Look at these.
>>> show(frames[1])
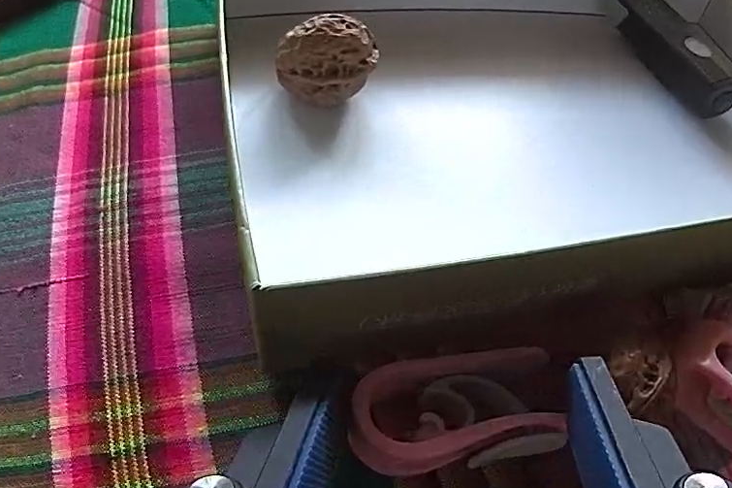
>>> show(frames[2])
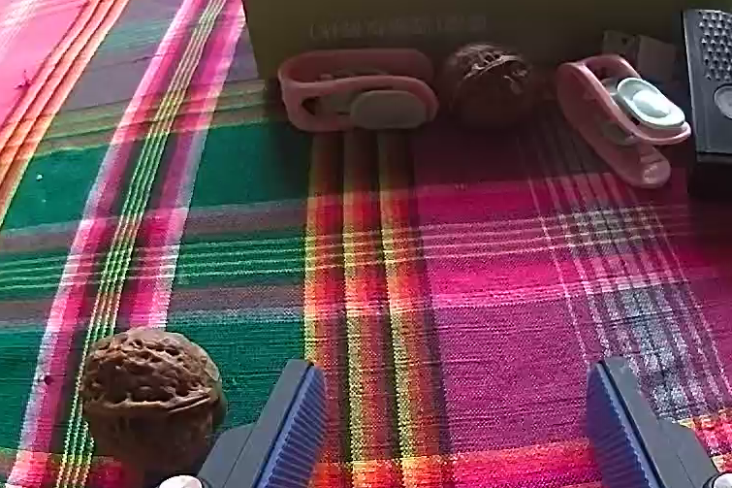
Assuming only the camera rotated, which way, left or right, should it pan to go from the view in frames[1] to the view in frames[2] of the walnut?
left
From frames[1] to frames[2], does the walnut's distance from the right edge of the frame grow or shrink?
shrink
